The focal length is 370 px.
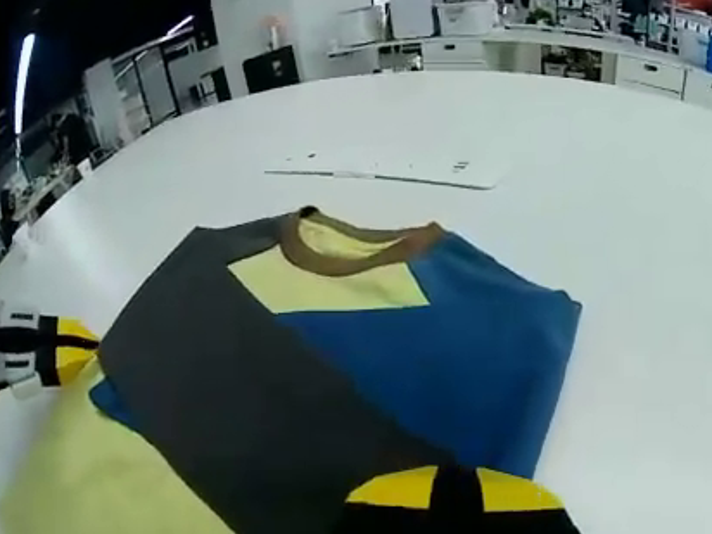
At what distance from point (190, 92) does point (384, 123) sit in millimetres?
6519

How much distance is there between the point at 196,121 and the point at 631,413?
4.433 ft

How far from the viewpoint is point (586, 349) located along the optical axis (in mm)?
159

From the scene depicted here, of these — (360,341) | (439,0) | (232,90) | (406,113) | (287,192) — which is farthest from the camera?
(232,90)

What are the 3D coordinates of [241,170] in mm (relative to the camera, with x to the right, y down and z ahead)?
(-173, -141, 506)

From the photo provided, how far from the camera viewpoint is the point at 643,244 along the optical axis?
20.6 centimetres

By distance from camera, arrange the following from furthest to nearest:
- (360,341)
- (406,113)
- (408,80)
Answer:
(408,80)
(406,113)
(360,341)

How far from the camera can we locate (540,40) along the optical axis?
63.49 inches

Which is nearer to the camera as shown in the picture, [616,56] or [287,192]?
[287,192]

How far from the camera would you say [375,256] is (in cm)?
25.6

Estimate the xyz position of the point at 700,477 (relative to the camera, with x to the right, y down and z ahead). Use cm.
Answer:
(14.5, 9.3, 8.4)

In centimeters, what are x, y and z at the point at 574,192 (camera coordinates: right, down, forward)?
(18.8, -7.1, 27.5)

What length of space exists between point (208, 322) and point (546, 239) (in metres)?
0.250

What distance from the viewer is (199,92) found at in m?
5.514

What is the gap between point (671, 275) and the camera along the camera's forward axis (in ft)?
0.581

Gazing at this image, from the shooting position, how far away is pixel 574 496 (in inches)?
4.19

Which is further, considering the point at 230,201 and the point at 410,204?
the point at 230,201

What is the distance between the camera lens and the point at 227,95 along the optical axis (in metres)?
2.966

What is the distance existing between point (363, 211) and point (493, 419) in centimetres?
21.9

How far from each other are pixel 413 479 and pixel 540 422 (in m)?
0.072

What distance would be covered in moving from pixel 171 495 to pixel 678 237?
0.387 metres

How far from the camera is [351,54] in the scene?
8.544 ft

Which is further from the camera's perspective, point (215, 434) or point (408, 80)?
point (408, 80)
